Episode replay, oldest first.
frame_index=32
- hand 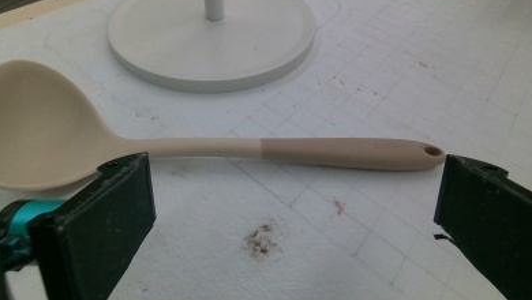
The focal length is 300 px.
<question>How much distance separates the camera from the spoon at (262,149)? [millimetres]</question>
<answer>~202 mm.</answer>
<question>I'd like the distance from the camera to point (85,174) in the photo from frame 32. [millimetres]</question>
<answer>~192 mm.</answer>
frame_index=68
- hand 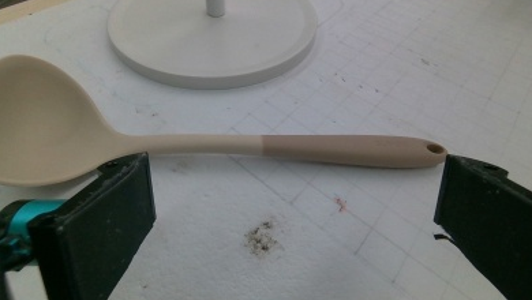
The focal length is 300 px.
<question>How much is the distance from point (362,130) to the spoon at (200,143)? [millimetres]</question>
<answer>~124 mm.</answer>
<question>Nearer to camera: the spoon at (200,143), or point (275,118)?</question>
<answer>The spoon at (200,143).</answer>
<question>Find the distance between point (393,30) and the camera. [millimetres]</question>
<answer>~323 mm.</answer>
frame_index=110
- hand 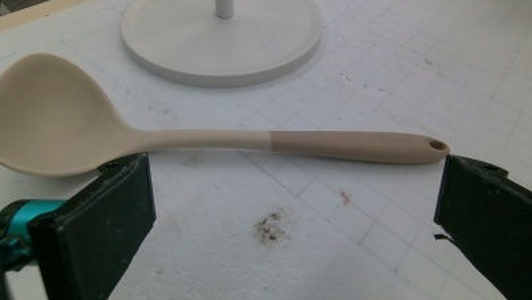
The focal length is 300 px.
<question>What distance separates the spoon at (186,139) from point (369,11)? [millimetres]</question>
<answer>~282 mm.</answer>
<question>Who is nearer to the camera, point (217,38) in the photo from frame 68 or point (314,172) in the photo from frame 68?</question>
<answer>Point (314,172) in the photo from frame 68.</answer>
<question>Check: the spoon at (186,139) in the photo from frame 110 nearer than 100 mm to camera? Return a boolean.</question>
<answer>False</answer>
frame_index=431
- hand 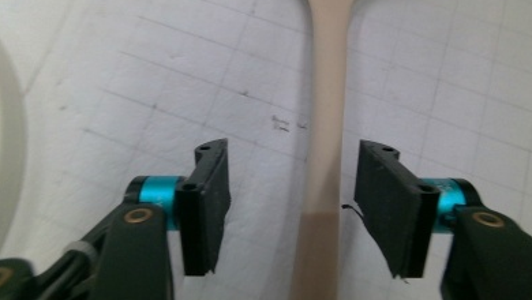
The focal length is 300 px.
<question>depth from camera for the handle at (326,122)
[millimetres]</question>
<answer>~127 mm.</answer>
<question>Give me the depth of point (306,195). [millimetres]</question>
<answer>~117 mm.</answer>
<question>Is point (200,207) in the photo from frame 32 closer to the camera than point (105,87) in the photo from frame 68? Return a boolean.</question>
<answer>True</answer>
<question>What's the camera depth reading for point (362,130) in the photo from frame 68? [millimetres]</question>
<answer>~233 mm.</answer>
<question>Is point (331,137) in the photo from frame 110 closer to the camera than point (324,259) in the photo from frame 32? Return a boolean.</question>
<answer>False</answer>
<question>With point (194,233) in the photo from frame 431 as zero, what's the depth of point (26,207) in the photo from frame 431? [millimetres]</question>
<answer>~49 mm.</answer>
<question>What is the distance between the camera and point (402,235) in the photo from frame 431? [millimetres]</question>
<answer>~74 mm.</answer>
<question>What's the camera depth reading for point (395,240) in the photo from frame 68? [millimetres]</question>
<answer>~181 mm.</answer>
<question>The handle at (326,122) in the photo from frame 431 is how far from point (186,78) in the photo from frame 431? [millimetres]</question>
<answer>~67 mm.</answer>
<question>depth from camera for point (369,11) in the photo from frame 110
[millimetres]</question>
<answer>~356 mm.</answer>
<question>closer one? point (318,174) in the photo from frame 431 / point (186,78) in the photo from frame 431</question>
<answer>Point (318,174) in the photo from frame 431.</answer>
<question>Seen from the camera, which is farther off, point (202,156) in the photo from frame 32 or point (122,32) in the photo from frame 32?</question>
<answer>Point (122,32) in the photo from frame 32.</answer>
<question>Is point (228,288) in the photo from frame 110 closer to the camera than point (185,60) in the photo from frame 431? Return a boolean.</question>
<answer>False</answer>
